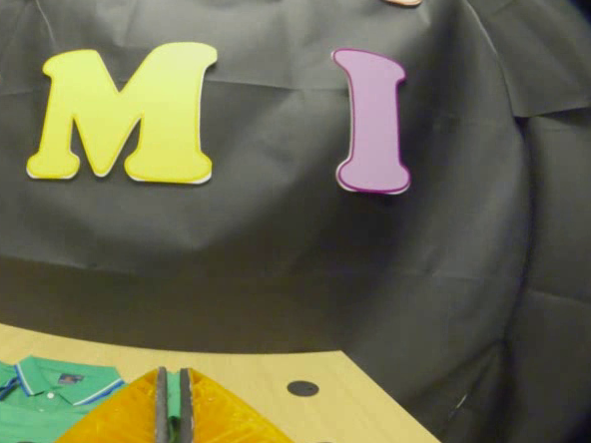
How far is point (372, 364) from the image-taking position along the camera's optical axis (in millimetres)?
627

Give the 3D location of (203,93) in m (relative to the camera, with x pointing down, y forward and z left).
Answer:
(-0.264, 0.517, 0.149)

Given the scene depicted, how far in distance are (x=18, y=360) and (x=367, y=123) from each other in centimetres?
76.8

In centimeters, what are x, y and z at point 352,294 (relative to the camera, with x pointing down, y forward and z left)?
(15.5, 60.3, -11.8)

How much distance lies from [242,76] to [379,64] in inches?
10.85

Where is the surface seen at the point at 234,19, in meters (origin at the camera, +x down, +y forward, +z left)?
(-0.489, 0.553, 0.083)

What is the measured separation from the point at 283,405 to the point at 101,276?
390 millimetres

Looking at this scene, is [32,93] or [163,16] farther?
[163,16]

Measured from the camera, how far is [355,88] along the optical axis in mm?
536

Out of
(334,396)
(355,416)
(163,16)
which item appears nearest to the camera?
(355,416)

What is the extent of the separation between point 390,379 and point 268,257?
436mm

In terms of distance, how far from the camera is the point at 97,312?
0.471m

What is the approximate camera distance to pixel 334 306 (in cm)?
60.2

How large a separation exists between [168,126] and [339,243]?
379mm

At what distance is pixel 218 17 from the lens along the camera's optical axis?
1.791 ft

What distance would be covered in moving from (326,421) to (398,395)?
1.060 ft

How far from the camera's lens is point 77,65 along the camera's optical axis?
0.460m

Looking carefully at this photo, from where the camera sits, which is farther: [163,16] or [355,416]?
[163,16]

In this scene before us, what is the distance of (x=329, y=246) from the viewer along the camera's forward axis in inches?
22.25

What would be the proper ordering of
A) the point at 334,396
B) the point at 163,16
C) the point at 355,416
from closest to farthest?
the point at 355,416 < the point at 334,396 < the point at 163,16

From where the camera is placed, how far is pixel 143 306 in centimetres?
49.5

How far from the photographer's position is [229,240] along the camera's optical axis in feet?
1.685
